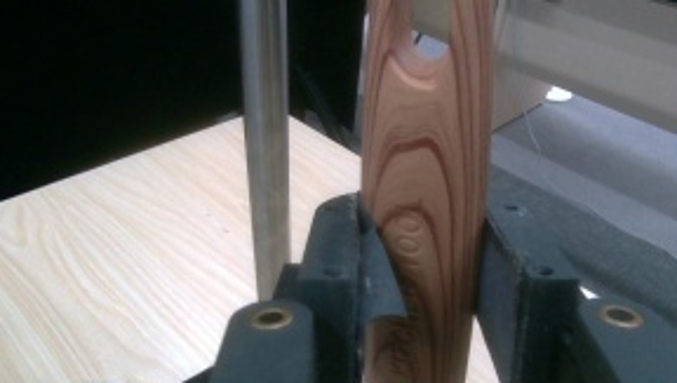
Q: The surface at 419,245 — depth in centimeters?
A: 9.3
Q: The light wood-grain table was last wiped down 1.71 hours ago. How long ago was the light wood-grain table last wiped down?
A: 1.71 hours ago
Q: Which of the surface at 654,294 and the surface at 471,165 is the camera farther from?
A: surface at 654,294
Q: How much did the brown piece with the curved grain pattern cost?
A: The photo doesn't show its price, so I can't tell.
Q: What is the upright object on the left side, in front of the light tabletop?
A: It is a shiny silver metal pole.
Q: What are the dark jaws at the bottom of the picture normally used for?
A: They are normally used for gripping and holding objects.
